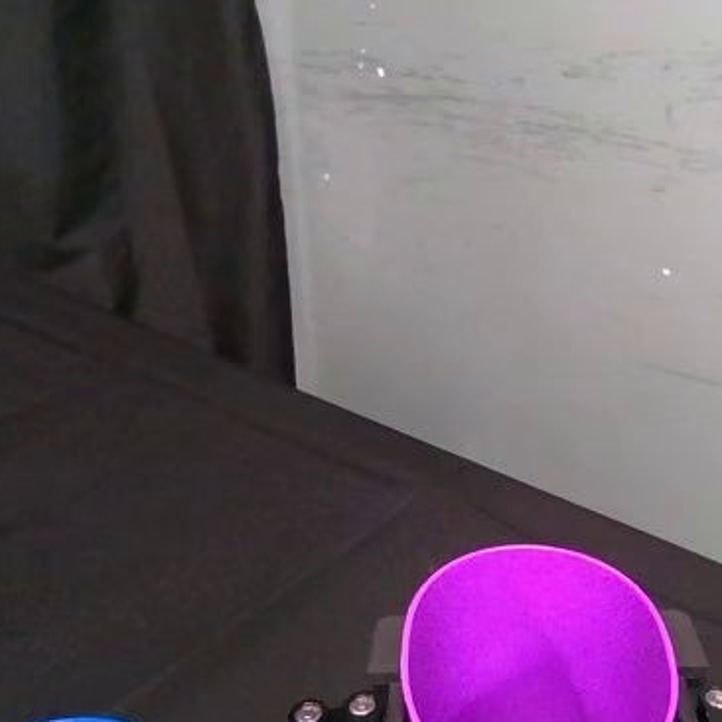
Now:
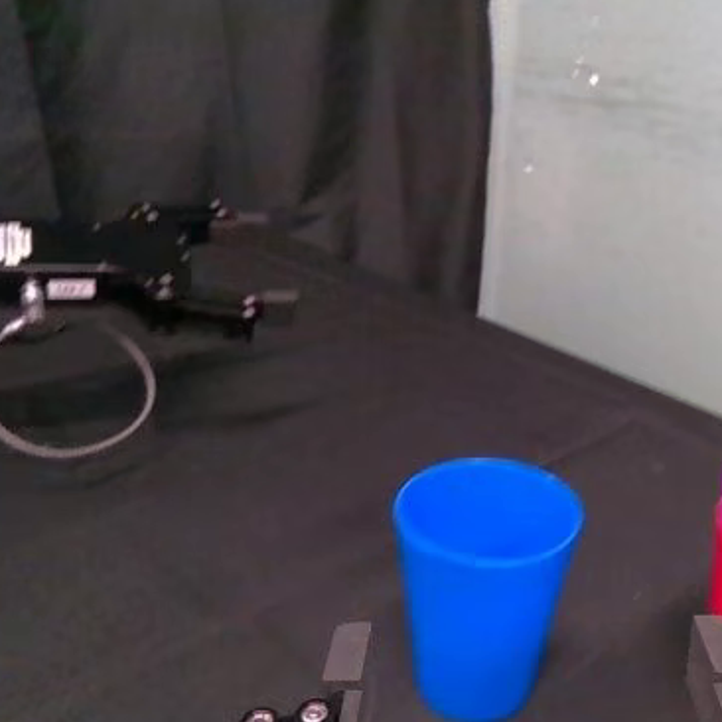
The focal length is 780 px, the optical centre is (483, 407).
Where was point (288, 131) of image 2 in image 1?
[25, 154]
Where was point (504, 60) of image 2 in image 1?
[281, 53]
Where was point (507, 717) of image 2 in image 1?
out of view
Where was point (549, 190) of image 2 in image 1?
[351, 198]
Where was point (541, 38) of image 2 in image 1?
[318, 27]
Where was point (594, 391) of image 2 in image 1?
[372, 465]
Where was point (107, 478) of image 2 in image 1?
out of view
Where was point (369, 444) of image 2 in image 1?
[60, 592]
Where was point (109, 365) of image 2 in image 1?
out of view
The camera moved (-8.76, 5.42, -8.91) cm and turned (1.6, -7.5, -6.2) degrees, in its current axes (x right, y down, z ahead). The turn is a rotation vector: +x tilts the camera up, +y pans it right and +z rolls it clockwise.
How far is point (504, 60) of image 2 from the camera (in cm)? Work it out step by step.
Match in image 1: (281, 53)
Lens distortion: small
Without the rotation = (281, 53) rotated by (-1.6, 7.5, 6.2) degrees = (425, 73)
Parallax in x = 425 − 504 = -79 px
Pixels from centre = 425 − 483 = -58 px
Depth = (focal length × move right − pixels from centre × move ahead) ÷ parallax = (780 × (-8.76) − (-58) × (-8.91)) ÷ (-79) = (-6832.8 − 516.78) ÷ (-79) = -7349.58 ÷ (-79) = 93.0 cm
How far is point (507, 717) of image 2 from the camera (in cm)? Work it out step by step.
Match in image 1: out of view, so can't triangulate
Depth ≈ 28.9 cm
